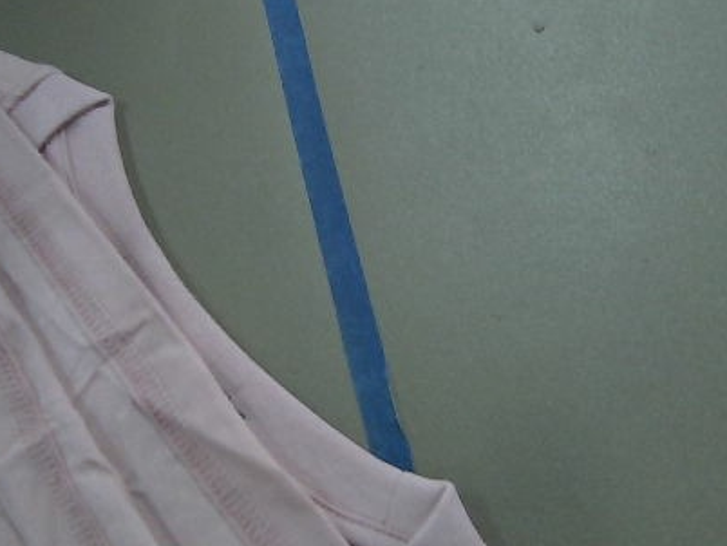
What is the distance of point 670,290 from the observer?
22.2 cm

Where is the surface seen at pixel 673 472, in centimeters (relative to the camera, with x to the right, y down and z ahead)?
(7.5, 4.8, 20.7)

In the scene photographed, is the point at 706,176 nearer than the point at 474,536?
No

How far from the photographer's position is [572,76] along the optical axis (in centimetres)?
24.6

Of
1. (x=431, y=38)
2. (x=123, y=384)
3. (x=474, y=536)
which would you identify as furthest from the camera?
(x=431, y=38)

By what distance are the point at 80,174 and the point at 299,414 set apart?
0.330 ft

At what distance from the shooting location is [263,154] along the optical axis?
24.6cm

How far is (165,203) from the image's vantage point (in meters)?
0.24

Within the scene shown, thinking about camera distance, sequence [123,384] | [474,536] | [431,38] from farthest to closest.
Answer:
[431,38] > [123,384] > [474,536]

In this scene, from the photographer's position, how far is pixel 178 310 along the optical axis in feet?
0.76

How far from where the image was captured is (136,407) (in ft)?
0.73

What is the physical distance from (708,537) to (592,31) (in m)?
0.14

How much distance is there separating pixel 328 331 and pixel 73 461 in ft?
0.25

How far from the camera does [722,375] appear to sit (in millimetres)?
214

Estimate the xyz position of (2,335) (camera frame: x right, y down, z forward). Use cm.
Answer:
(-10.2, 1.8, 23.4)

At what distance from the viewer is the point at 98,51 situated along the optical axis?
26.4cm

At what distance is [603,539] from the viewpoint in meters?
0.20

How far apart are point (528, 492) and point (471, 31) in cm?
13.6

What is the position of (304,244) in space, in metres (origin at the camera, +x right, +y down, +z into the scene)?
(-0.017, -0.008, 0.236)

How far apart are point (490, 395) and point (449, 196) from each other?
0.06 meters

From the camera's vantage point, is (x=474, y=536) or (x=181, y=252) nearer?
(x=474, y=536)

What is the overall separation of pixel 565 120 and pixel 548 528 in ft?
0.37

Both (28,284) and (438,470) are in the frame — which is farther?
(28,284)
